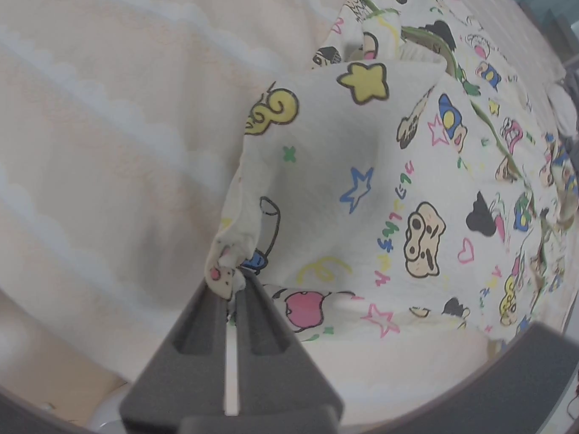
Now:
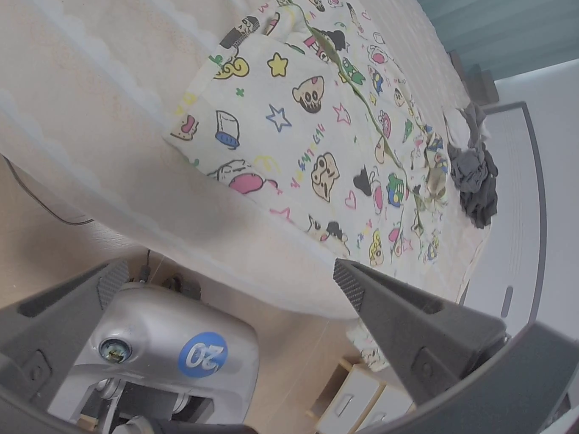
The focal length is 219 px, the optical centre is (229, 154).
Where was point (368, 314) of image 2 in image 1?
on the gripper
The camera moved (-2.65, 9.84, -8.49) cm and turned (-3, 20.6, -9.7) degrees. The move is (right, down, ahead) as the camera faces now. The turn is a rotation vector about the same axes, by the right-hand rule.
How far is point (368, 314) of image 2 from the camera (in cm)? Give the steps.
Match in image 1: it moves with the camera, so can't triangulate
Estimated depth: about 6.0 cm
